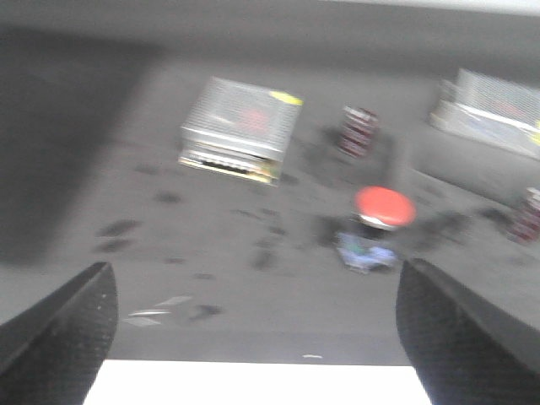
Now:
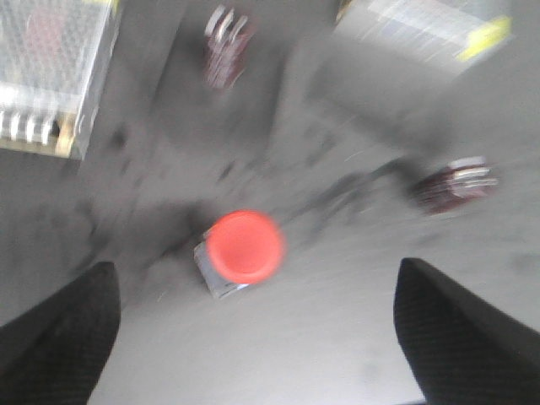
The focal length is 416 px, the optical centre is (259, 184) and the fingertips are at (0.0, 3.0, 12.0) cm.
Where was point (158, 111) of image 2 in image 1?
[314, 169]
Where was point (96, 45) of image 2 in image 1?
[291, 126]
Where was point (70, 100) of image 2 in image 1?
[274, 153]
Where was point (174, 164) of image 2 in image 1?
[325, 195]
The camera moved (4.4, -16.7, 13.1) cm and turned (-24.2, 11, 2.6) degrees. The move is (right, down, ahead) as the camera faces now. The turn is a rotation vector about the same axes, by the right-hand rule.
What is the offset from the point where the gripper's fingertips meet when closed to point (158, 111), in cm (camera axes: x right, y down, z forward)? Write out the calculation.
Same point in image 1: (314, 169)
Lens distortion: small
Corrected for the turn = (314, 169) rotated by (24.2, -11, -2.6) degrees = (229, -22)
Disparity in y = -22 − 111 = -133 px
Pixels from centre = -22 − 184 = -206 px
Depth = (focal length × move down − pixels from centre × move ahead) / disparity = (416 × (-16.7) − (-206) × 13.1) / (-133) = (-6947.2 − (-2698.6)) / (-133) = -4248.6 / (-133) = 31.9 cm
Right of the camera = (x − centre x) × depth / focal length = (158 − 259) × 31.9 / 416 = -7.7 cm
Down from the camera = (y − centre y) × depth / focal length = (111 − 184) × 31.9 / 416 = -5.6 cm
From the fingertips = (right, down, depth) − fingertips = (-7.7, -5.6, 31.9) − (0.0, 3.0, 12.0) = (-7.7, -8.6, 19.9) cm
Between the fingers? no
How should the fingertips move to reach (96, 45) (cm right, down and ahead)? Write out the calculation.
Same point in image 1: (291, 126)
Lens distortion: small
Corrected for the turn = (291, 126) rotated by (24.2, -11, -2.6) degrees = (200, -78)
Disparity in y = -78 − 45 = -123 px
Pixels from centre = -78 − 184 = -262 px
Depth = (focal length × move down − pixels from centre × move ahead) / disparity = (416 × (-16.7) − (-262) × 13.1) / (-123) = (-6947.2 − (-3432.2)) / (-123) = -3515 / (-123) = 28.6 cm
Right of the camera ≈ -11.1 cm
Down from the camera ≈ -9.4 cm
From the fingertips = (right, down, depth) − fingertips = (-11.1, -9.4, 28.6) − (0.0, 3.0, 12.0) = (-11.1, -12.4, 16.6) cm
Between the fingers? no
